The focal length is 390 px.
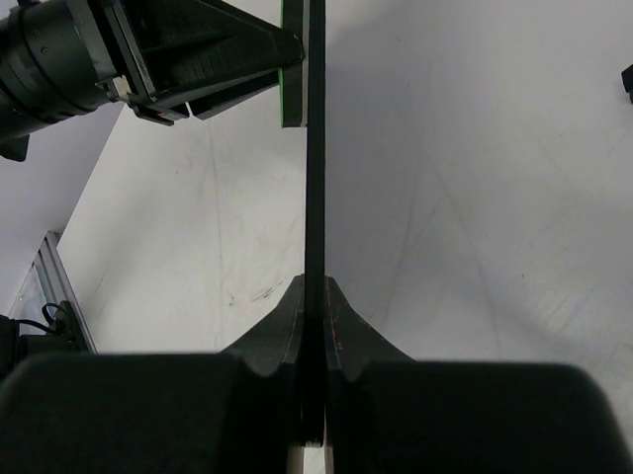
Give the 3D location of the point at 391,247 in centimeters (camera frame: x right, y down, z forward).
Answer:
(5.4, 0.4, 28.2)

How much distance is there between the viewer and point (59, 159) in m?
0.684

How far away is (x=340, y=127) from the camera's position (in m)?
0.338

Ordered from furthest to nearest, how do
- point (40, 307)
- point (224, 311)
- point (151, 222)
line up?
1. point (40, 307)
2. point (151, 222)
3. point (224, 311)

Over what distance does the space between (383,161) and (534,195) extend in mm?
113

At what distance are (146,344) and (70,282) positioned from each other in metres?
0.271

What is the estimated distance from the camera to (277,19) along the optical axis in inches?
17.11

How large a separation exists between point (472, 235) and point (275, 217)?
181 millimetres

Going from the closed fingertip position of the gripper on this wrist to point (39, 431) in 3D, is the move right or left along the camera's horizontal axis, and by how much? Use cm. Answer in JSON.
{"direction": "left", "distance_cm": 2.1}

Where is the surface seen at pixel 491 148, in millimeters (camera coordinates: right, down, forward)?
(114, -62, 253)

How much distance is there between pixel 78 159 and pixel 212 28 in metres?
0.636

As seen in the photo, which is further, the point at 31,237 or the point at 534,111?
the point at 31,237

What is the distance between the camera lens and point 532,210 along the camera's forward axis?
0.229 metres

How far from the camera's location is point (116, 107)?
0.686 metres

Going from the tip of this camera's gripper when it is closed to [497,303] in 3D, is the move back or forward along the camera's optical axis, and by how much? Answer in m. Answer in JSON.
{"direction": "forward", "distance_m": 0.081}

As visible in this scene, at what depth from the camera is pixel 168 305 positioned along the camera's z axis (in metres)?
0.437

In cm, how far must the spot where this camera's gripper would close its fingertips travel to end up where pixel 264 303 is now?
20.7

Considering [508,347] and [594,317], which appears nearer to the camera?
[594,317]

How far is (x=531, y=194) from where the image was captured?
0.232 meters

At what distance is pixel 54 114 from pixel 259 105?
0.227 m

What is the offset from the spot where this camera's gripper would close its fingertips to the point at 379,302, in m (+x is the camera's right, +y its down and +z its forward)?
(0.046, 0.026, 0.129)

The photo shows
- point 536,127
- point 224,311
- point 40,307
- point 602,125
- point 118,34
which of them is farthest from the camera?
point 40,307

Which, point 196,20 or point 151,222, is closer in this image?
point 196,20

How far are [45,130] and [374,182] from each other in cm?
63.0

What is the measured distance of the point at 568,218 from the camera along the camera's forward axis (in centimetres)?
21.7

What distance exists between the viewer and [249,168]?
1.324ft

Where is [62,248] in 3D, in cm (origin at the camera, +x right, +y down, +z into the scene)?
(-45.0, 1.1, 67.6)
